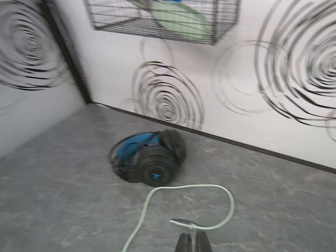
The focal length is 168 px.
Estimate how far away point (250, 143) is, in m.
0.562
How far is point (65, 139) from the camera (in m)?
0.592
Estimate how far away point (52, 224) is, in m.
0.379
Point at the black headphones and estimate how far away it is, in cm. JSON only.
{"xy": [149, 160], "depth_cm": 38.1}
